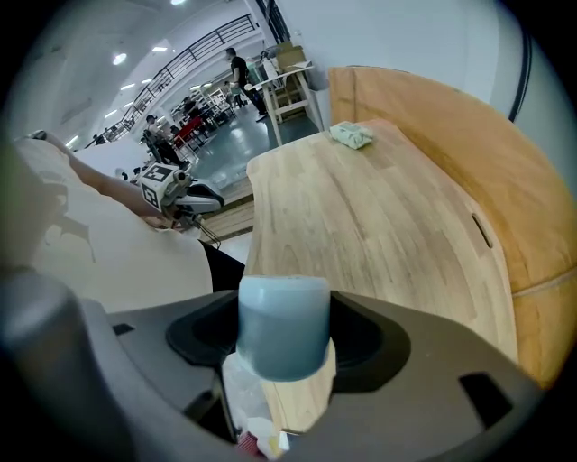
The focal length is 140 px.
Q: the surface at (238, 115) vs the surface at (325, 222), which is further away
A: the surface at (238, 115)
Q: Not the pixel distance, the real one: how far is the surface at (283, 119) from the surface at (325, 222)?
A: 2497 mm
Q: Could you estimate how far the surface at (252, 144) is from the camera?
A: 2148 mm
Q: The surface at (262, 299) and the surface at (238, 115): distance?
A: 5634 mm
Q: Camera-to-surface at (318, 153) range?
A: 524 mm
Q: Please tell me the depth of the surface at (283, 119) as seen from the camera.
A: 2014 mm
Q: Which of the surface at (262, 299) and the surface at (367, 158) is the camera farther from?
A: the surface at (367, 158)
